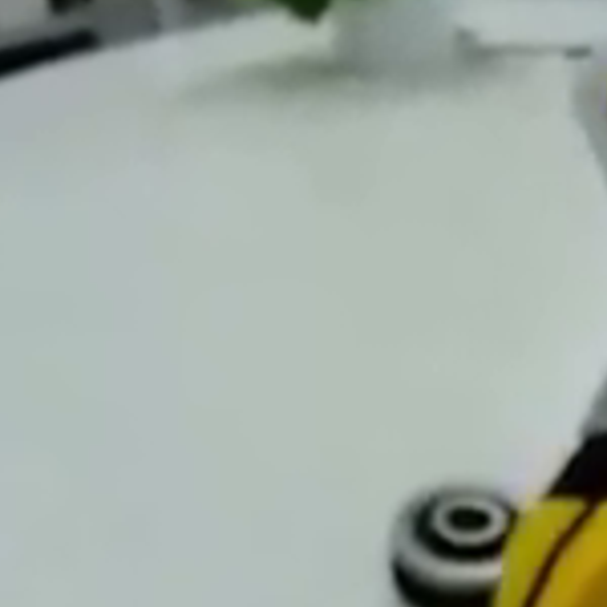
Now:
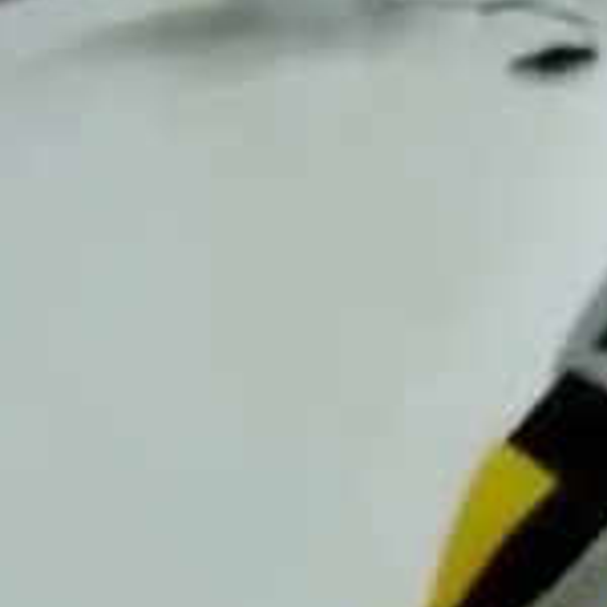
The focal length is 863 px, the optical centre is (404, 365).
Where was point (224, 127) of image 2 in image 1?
[339, 158]
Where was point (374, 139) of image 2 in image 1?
[466, 168]
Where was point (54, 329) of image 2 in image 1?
[212, 303]
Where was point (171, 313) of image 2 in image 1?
[305, 293]
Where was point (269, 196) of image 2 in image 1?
[379, 211]
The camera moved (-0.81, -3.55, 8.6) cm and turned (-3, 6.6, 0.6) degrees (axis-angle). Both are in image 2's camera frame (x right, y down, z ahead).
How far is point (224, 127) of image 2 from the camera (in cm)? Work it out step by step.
In image 1: (339, 158)
Lens distortion: too large to triangulate
Depth by eye: about 50.4 cm
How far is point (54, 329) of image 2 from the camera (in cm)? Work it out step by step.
In image 1: (212, 303)
Lens distortion: too large to triangulate
Depth by eye: about 29.6 cm
